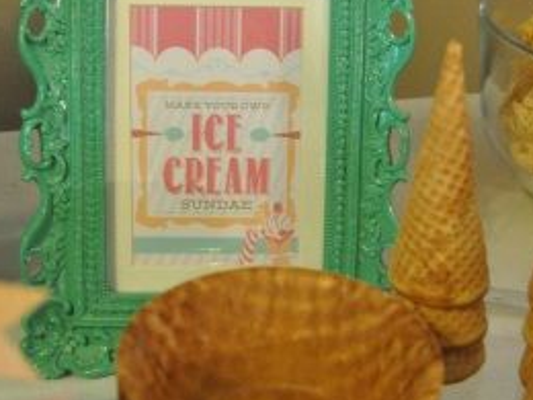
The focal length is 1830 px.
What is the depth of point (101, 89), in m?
0.890
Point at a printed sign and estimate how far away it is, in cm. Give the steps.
Pixel: (220, 138)
Edges: (216, 267), (224, 3)
Apparent size = sqrt((224 - 216)^2 + (267 - 3)^2) = 264 px
Physical size: about 13.1 cm
Distance from the camera = focal length * physical size / apparent size = 1830 * 13.1 / 264 = 90.8 cm
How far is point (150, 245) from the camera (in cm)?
91.4
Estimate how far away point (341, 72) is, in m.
0.907
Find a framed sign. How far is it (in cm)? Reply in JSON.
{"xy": [203, 97], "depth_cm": 90.2}
